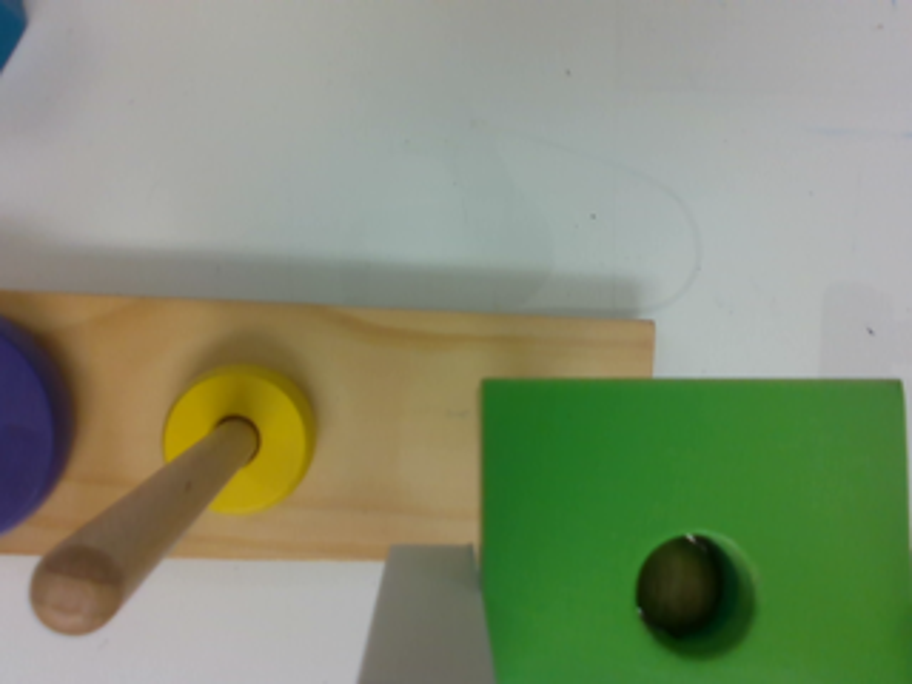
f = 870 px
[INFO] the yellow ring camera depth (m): 0.273
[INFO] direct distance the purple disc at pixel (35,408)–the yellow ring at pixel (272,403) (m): 0.071
